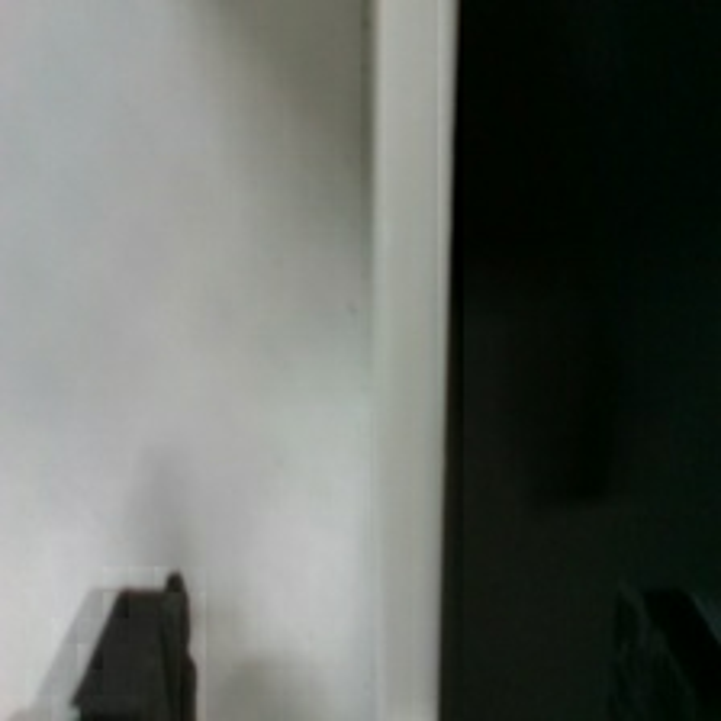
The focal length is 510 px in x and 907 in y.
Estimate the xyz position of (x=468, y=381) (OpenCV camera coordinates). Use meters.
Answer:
(0.018, 0.003, 0.088)

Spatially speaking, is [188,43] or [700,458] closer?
[188,43]

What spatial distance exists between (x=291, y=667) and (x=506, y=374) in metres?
0.05

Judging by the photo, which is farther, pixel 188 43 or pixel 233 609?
pixel 233 609

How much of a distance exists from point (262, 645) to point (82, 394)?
4.0 cm

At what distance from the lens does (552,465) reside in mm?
93

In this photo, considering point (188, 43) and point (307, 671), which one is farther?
point (307, 671)

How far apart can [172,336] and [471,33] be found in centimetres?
5.3

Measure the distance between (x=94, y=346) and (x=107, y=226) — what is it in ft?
0.04

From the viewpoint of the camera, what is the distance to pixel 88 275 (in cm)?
7.8

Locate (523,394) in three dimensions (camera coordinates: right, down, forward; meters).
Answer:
(0.028, 0.004, 0.090)

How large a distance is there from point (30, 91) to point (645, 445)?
10.5cm

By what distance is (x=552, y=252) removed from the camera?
0.276 ft

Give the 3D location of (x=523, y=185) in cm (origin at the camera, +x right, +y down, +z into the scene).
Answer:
(2.5, -1.5, 8.1)

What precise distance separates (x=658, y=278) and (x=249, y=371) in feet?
0.23

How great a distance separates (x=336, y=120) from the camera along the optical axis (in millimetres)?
75

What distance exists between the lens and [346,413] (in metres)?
0.09

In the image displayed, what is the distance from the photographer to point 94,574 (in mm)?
89

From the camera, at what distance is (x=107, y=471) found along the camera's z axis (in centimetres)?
8.5

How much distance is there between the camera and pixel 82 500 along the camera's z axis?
0.09 m

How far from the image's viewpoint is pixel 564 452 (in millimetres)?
93
